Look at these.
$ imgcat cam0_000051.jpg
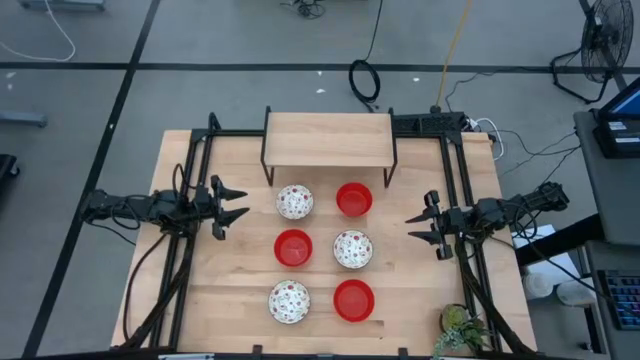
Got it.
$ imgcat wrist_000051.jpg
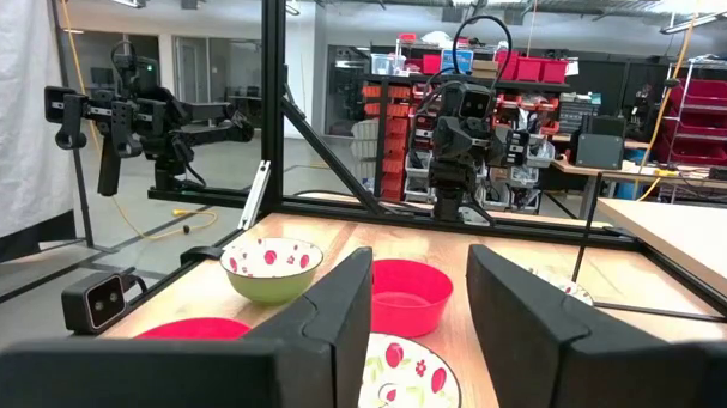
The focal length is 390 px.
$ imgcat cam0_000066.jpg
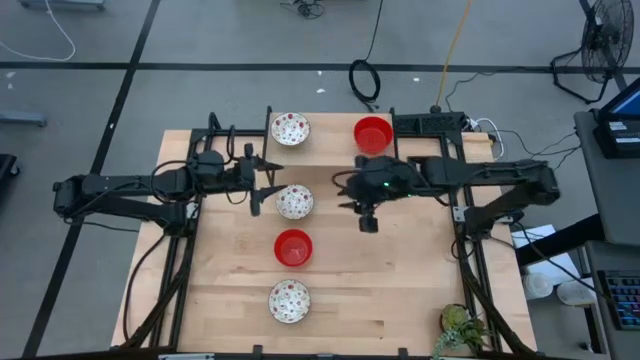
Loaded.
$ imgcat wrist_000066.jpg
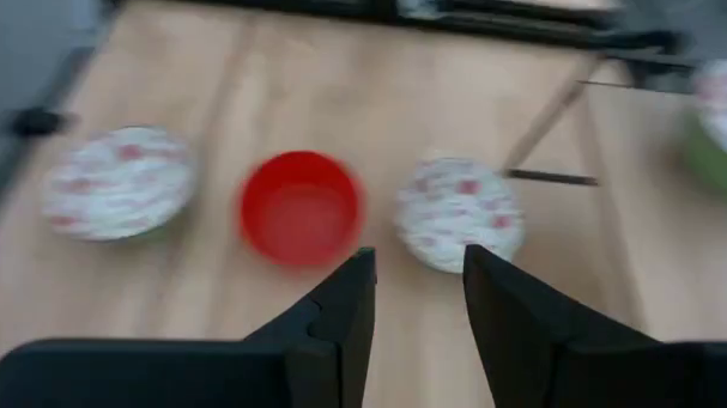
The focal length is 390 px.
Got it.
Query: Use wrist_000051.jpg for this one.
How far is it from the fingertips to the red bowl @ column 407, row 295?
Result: Approximately 405mm.
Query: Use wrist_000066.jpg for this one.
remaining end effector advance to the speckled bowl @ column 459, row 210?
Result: Approximately 284mm.
